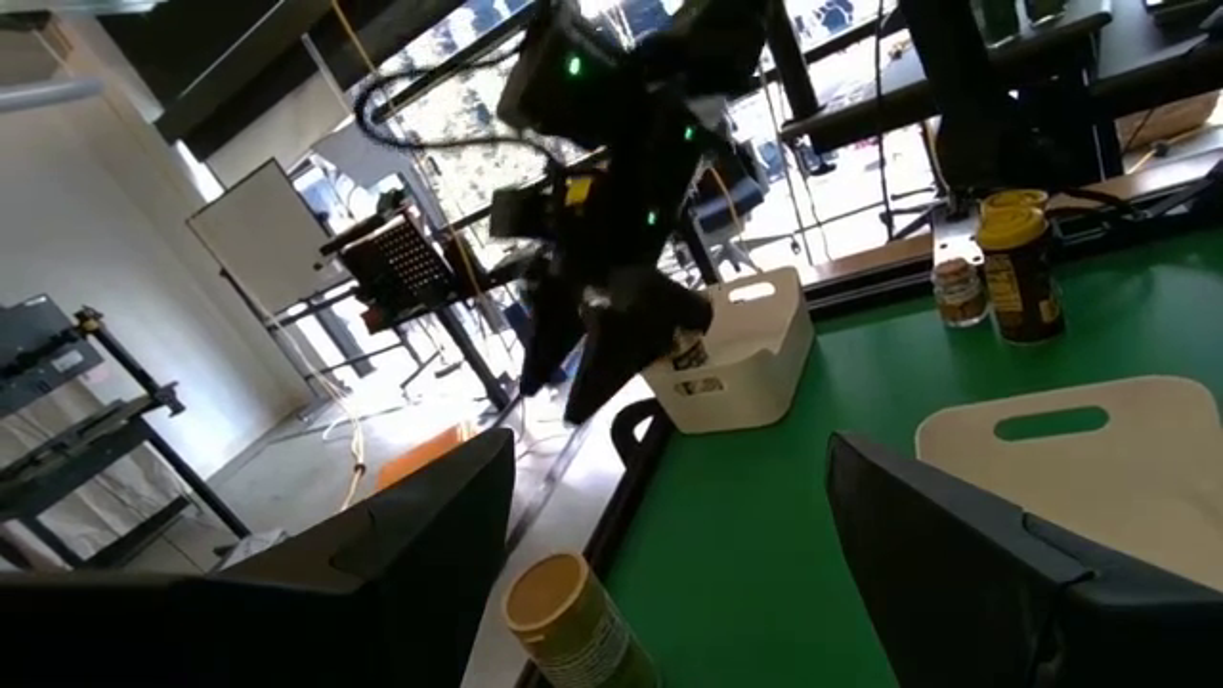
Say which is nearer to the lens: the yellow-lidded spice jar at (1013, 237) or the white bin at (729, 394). The yellow-lidded spice jar
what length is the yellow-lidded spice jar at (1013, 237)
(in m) Around 0.113 m
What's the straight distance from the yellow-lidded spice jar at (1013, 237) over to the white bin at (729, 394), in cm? Around 26.8 cm
